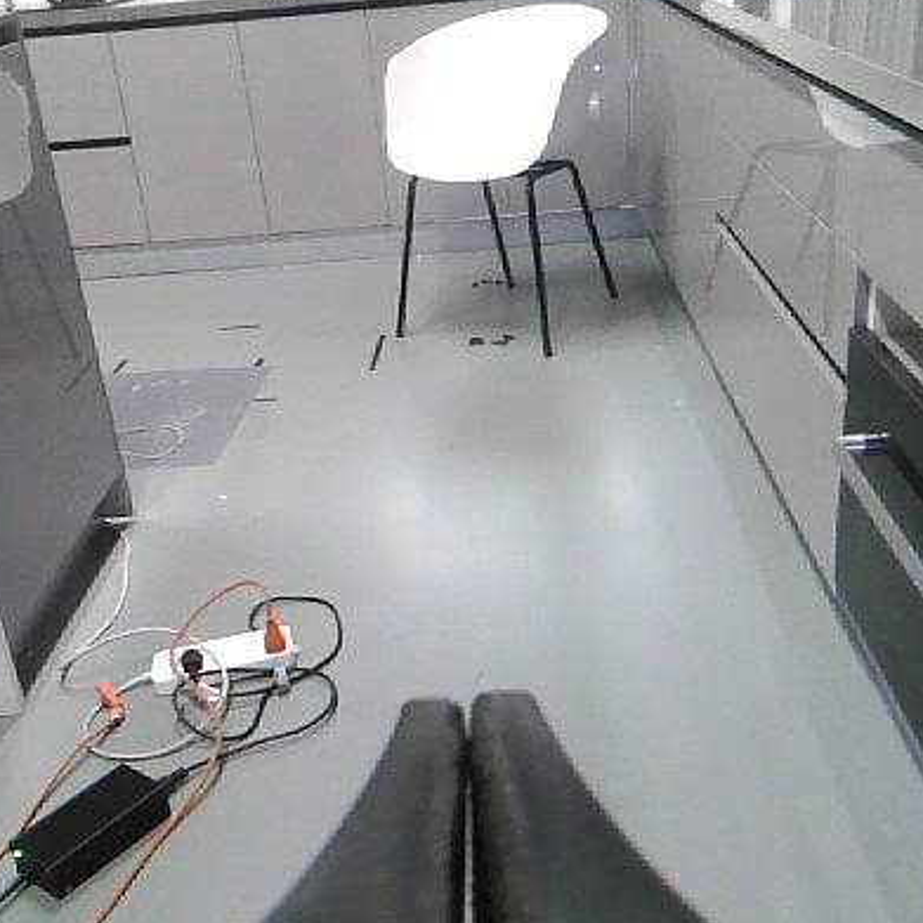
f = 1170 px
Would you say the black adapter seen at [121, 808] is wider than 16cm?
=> no
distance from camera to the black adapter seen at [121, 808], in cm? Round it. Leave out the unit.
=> 143
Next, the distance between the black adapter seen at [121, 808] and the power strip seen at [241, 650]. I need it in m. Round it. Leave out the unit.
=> 0.37
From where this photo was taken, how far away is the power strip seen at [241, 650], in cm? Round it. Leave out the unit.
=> 177
